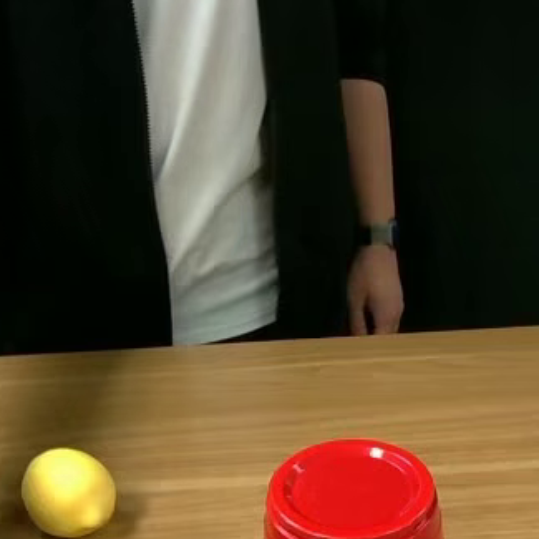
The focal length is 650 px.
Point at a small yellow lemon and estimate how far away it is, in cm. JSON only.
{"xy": [67, 488], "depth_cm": 37.8}
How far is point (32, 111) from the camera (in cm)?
57.2
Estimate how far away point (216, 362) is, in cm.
61.4
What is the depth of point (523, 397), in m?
0.52
